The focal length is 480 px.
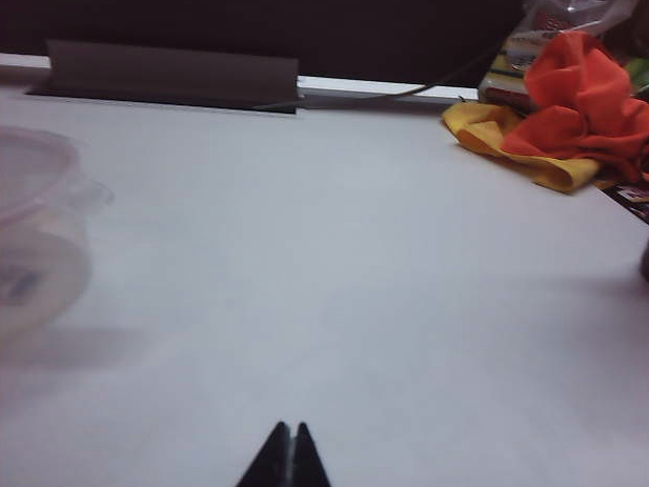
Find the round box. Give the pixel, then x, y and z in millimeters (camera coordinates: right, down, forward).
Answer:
[33, 235], at (-233, -7, 389)

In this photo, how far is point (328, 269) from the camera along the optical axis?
0.380 metres

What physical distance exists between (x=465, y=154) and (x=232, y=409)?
46.6 cm

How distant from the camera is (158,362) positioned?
0.947 feet

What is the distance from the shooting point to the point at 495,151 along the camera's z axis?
1.964ft

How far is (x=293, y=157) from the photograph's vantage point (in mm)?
561

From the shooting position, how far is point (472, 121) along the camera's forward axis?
67.6 centimetres

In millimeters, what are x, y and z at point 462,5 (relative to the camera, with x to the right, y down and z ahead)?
(211, -364, 728)

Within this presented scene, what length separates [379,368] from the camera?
0.296m

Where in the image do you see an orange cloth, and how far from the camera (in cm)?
(580, 98), 57.6 cm

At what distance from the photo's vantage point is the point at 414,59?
773mm

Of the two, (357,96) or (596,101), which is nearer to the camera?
(596,101)

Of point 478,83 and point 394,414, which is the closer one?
point 394,414

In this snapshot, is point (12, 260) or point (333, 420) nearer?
point (333, 420)

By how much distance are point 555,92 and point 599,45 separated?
0.092 m

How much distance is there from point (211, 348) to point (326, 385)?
0.076 metres

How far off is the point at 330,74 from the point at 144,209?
0.457 meters

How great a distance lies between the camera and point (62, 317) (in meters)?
0.315

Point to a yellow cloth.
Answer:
(568, 176)

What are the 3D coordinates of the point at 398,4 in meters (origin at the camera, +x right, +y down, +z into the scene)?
(0.112, -0.362, 0.722)
